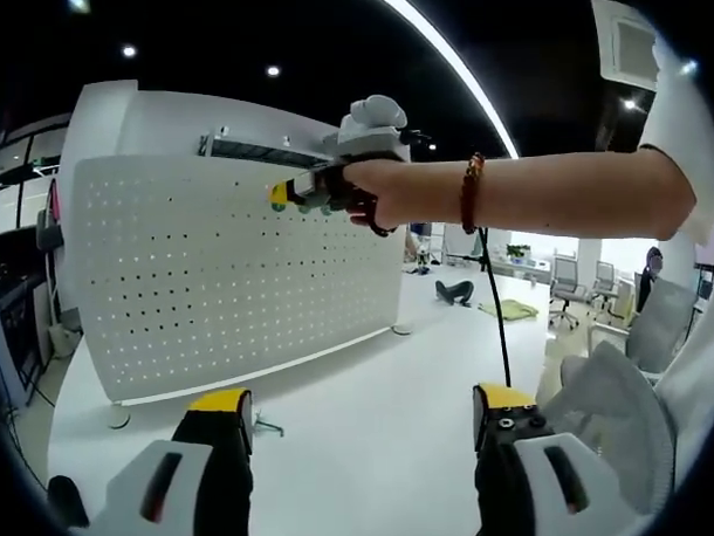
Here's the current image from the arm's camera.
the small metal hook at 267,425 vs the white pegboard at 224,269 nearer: The small metal hook
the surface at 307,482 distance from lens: 7.7 inches
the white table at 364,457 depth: 9.7 inches
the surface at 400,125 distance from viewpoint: 9.3 inches
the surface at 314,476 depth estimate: 8.2 inches
